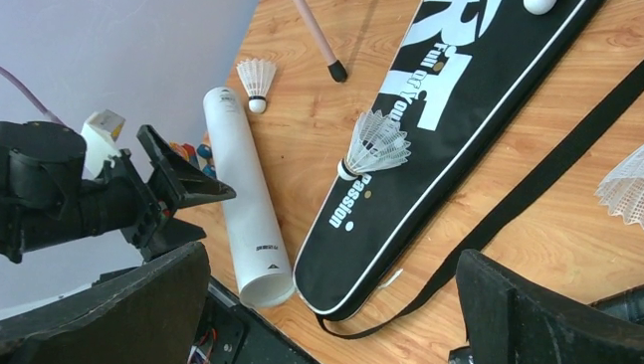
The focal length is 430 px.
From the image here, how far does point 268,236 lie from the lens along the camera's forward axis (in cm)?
50.7

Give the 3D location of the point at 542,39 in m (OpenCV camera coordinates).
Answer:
(0.190, -0.123, 0.360)

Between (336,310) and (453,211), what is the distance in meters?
0.15

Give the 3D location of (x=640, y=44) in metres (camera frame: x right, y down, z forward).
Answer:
(0.242, -0.105, 0.311)

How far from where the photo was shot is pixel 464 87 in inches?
15.73

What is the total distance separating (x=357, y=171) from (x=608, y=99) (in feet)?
0.75

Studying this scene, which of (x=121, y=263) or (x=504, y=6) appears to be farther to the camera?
(x=121, y=263)

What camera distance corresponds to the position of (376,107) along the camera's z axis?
479 mm

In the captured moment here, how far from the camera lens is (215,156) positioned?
64.4 centimetres

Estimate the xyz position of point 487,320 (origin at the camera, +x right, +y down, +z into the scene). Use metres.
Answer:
(0.044, 0.037, 0.109)

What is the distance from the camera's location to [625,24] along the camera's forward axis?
0.33 metres

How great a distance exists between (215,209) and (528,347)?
0.67 metres

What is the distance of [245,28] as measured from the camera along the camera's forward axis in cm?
90.1

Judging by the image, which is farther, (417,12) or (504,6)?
(417,12)

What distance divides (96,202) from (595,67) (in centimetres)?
46.4

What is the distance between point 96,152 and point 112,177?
0.05m

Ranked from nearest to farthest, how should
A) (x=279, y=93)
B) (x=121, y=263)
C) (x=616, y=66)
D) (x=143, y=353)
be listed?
(x=143, y=353) → (x=616, y=66) → (x=279, y=93) → (x=121, y=263)

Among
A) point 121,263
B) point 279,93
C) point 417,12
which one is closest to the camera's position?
point 417,12

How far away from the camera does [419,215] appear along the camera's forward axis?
388 mm

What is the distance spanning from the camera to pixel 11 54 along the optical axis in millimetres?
690

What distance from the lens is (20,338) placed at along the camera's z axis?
0.229ft

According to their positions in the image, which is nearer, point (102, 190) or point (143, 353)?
point (143, 353)

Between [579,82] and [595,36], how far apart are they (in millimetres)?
41
